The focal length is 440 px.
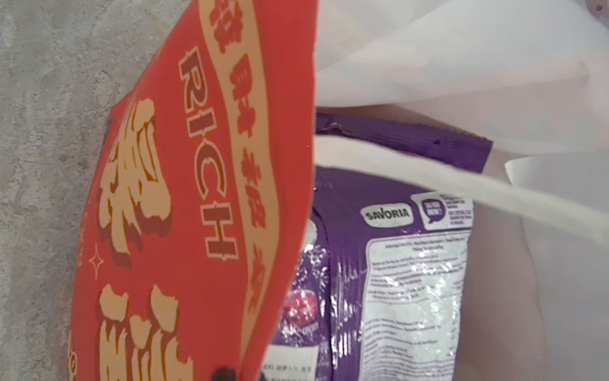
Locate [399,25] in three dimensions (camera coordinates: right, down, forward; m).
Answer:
(0.026, -0.044, 0.126)

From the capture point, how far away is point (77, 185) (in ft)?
0.955

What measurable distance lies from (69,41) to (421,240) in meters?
0.268

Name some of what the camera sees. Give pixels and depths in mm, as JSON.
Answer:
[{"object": "purple snack packet", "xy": [395, 292], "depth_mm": 182}, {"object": "red paper bag", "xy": [169, 154], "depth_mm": 117}]

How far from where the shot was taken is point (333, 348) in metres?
0.173

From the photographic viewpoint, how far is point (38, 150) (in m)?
0.279

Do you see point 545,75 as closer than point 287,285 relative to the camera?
No

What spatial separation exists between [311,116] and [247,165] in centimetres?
2.2

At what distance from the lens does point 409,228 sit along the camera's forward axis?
18.1cm

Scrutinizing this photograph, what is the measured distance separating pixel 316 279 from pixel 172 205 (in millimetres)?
67

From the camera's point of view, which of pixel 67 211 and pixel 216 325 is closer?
pixel 216 325

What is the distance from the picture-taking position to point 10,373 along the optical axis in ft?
0.868

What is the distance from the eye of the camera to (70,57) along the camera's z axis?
0.962ft

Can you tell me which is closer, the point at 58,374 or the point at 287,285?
the point at 287,285

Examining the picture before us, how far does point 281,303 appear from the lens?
78 millimetres

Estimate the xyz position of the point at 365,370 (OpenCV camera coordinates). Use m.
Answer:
(0.021, 0.062, 0.183)

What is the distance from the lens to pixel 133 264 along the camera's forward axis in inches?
5.49

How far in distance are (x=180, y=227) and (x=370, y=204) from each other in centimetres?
8.4
